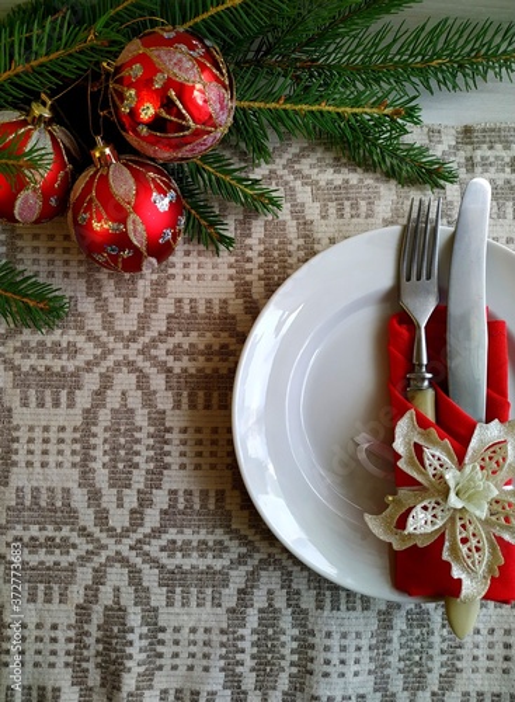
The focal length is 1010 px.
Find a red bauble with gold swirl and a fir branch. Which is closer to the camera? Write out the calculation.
Red bauble with gold swirl: at (171, 94), depth ≈ 48.1 cm
Fir branch: at (324, 108), depth ≈ 54.9 cm
Compare the depths: 48.1 < 54.9
Answer: red bauble with gold swirl
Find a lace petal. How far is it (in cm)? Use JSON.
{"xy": [428, 515], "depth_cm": 52.4}
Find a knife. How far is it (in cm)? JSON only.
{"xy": [466, 334], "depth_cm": 54.8}
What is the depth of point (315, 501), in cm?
56.7
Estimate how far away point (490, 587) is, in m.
0.540
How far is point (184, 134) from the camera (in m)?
0.490
